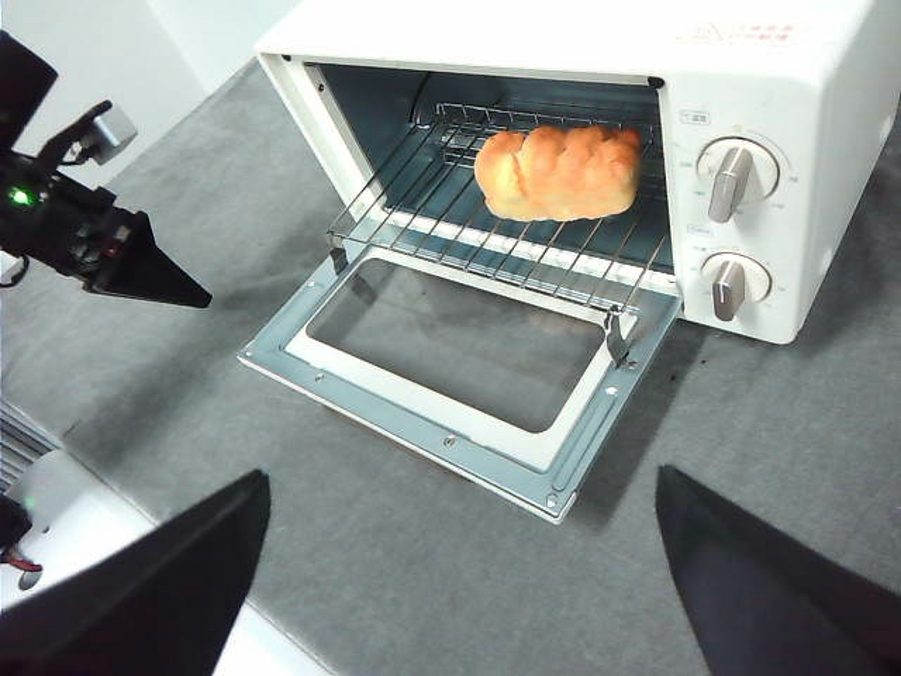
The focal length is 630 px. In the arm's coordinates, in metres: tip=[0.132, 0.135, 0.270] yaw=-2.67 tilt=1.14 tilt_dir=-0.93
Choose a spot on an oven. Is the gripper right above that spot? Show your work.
Oven: at (789, 85)
Spot straight below the gripper: below the image
Gap right in the image ≈ 0.117 m
Gap up in the image ≈ 0.181 m
Image right, in the arm's axes = (cos(yaw), sin(yaw)) = (cos(-2.67), sin(-2.67)) = (-0.891, -0.454)
Image up, in the arm's axes = (-sin(yaw), cos(yaw)) = (0.454, -0.891)
Move = gap right · image right + gap up · image up = 0.117 · (-0.891, -0.454) + 0.181 · (0.454, -0.891) = (-0.022, -0.214) m
Goal = tip + move = (0.132, 0.135) + (-0.022, -0.214) = (0.110, -0.079) m
Length of the move = √((-0.022)² + (-0.214)²) = 0.215 m
Lined up (within 0.02 m)? 0.215 ≥ 0.02, so no
